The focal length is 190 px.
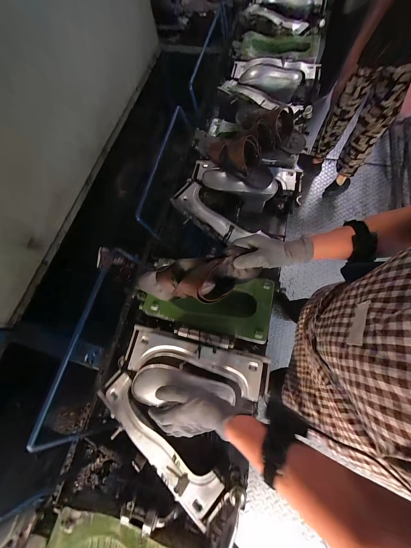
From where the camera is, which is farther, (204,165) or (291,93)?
(291,93)

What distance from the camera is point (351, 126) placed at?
158.4 centimetres

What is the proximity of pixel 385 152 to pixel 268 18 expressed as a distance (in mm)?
1516

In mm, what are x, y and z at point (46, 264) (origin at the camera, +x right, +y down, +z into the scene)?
(-727, -42, 880)

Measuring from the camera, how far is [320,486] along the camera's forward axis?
0.856 ft

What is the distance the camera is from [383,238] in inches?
14.54

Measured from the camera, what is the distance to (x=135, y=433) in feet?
1.45

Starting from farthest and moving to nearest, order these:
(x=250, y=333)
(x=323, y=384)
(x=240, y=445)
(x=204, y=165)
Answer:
(x=204, y=165) → (x=250, y=333) → (x=323, y=384) → (x=240, y=445)

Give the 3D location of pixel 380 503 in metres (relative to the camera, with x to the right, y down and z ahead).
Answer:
(0.219, 0.288, 0.242)

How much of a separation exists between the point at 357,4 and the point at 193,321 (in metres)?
2.05

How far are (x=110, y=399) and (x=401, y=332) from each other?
22.89 inches

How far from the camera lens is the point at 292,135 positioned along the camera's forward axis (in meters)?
0.71

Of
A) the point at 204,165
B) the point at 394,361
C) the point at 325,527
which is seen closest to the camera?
the point at 394,361

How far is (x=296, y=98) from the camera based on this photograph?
3.296 ft

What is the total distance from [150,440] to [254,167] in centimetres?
81.1

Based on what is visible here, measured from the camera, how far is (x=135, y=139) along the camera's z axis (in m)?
1.32

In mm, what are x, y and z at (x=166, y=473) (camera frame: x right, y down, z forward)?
(-86, 443, 427)

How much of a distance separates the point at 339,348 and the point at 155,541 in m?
0.55

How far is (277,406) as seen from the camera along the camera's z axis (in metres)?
0.34

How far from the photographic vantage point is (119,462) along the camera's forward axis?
1.896 ft

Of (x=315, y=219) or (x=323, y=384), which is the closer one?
(x=323, y=384)

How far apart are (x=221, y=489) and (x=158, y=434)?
0.569 ft
